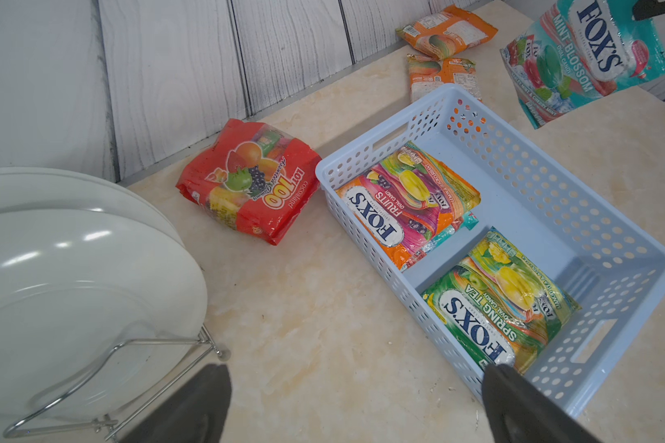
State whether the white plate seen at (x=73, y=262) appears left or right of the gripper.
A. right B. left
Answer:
B
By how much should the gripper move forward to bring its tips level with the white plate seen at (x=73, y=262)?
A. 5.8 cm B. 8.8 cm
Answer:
B
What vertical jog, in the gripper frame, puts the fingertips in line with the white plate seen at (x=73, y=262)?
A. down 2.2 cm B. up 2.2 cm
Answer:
A
